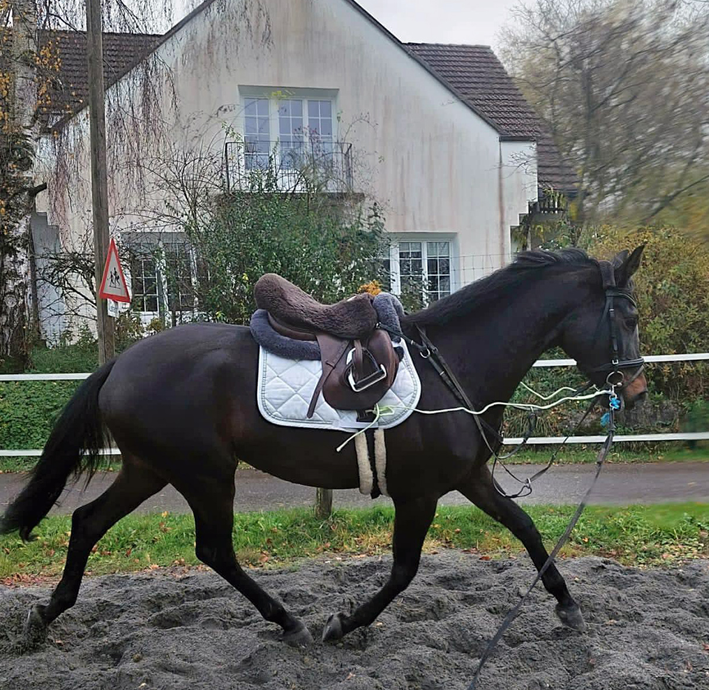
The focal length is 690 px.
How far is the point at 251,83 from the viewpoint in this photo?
12.5m

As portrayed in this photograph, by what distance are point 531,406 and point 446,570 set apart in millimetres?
1519

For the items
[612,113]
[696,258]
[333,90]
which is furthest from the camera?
[333,90]

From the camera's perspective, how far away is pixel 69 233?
37.9 feet

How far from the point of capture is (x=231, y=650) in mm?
3558

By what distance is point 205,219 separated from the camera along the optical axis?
31.9 ft

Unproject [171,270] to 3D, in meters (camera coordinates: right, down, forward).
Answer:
(-2.50, -1.02, 9.55)

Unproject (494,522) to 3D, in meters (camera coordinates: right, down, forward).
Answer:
(1.12, 1.42, 5.52)

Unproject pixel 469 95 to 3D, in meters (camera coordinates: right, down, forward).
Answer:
(2.40, -5.22, 14.47)

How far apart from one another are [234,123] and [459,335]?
10.0 metres

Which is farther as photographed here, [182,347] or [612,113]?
[612,113]

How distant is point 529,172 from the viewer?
1252cm

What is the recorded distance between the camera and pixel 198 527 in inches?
144

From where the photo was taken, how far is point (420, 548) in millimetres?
3483

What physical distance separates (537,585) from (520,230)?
31.7 ft

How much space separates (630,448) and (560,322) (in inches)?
171

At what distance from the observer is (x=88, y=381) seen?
381 centimetres

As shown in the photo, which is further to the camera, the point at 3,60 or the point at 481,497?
the point at 3,60

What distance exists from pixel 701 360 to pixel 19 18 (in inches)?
355

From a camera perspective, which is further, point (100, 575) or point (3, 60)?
point (3, 60)

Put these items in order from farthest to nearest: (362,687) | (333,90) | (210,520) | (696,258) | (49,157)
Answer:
(333,90), (49,157), (696,258), (210,520), (362,687)

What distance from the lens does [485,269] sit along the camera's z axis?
12.3 m

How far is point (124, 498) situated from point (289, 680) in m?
1.30
